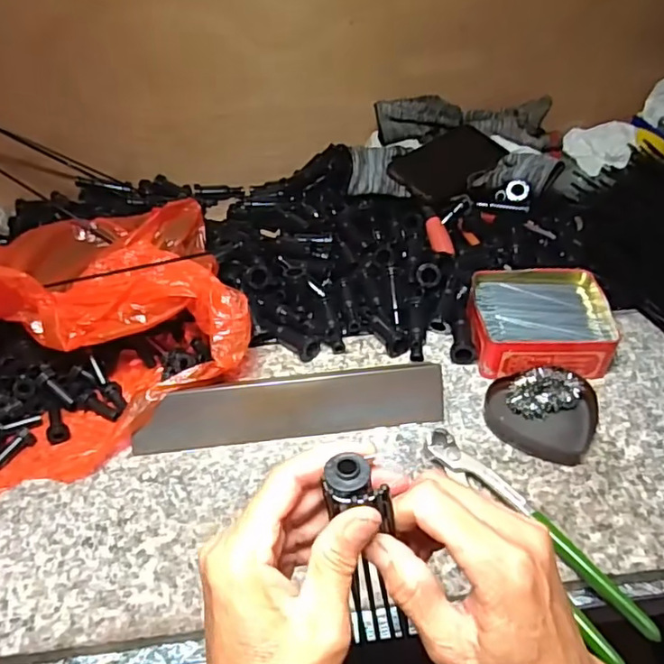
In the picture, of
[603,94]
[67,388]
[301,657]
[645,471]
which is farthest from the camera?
[603,94]

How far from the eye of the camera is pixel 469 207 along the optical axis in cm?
67.0

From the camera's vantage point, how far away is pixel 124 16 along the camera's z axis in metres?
0.633

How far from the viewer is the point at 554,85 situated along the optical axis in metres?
0.798

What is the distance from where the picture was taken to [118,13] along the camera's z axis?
631 mm

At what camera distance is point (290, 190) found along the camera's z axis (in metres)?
0.773

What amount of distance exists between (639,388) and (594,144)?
14.71 inches

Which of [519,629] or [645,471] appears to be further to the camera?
[645,471]

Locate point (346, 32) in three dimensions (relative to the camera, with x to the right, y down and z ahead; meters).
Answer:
(0.017, -0.351, 0.690)

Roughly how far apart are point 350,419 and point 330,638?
0.973ft

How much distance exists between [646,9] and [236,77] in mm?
496

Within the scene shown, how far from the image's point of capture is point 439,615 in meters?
0.238

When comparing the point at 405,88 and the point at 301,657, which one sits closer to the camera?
the point at 301,657

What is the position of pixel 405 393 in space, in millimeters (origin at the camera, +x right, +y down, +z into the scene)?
(65, 54, 518)

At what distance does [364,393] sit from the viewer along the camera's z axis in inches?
20.26

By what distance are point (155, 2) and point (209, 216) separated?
0.243 m

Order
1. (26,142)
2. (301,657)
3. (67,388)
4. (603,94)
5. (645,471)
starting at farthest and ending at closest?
(603,94)
(26,142)
(67,388)
(645,471)
(301,657)

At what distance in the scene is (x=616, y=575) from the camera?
0.425m

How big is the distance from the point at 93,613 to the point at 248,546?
0.252 meters

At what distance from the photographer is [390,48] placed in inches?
28.04

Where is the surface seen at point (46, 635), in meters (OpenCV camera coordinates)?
(-0.194, 0.207, 0.400)

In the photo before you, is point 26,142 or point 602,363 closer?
point 602,363

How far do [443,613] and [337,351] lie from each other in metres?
0.347
